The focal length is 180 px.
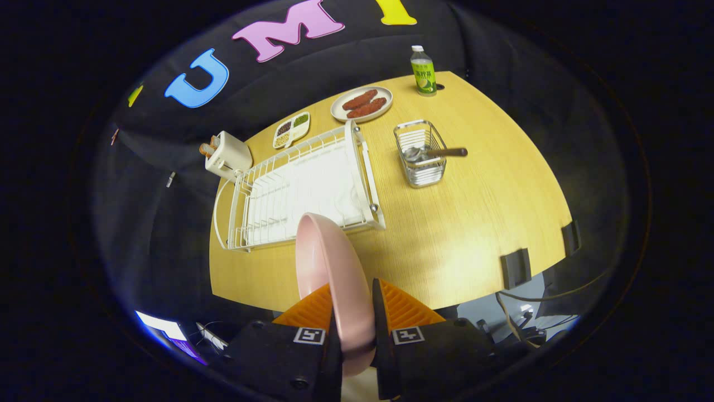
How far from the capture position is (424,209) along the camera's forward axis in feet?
1.035

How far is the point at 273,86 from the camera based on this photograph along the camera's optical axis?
1.600 ft

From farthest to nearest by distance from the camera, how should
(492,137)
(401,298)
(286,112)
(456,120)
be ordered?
(286,112), (456,120), (492,137), (401,298)

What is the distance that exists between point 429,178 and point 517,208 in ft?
0.621

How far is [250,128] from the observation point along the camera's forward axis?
2.119ft

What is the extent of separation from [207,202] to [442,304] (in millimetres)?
1211

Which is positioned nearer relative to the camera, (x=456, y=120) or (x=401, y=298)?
(x=401, y=298)

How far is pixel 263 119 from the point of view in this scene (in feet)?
2.045

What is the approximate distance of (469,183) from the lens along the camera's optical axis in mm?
299

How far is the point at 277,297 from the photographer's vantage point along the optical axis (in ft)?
1.189

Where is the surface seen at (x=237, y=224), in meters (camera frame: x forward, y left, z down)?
(0.489, 0.402, 0.061)

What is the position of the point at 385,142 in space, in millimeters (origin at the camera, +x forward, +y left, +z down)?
(403, -54, -177)

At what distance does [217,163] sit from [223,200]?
0.209m

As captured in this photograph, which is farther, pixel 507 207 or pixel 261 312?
pixel 261 312

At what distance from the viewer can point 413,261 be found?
29.0 centimetres

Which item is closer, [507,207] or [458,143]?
[507,207]

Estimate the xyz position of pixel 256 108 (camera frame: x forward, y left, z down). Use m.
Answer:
(0.559, 0.440, -0.478)

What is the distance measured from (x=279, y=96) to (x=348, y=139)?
0.574 meters

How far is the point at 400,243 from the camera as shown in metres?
0.309

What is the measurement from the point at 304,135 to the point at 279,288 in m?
0.508

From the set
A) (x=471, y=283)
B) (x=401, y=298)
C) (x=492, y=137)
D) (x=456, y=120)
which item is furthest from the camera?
(x=456, y=120)

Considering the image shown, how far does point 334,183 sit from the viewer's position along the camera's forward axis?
0.398m

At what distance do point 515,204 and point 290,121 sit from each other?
0.728m
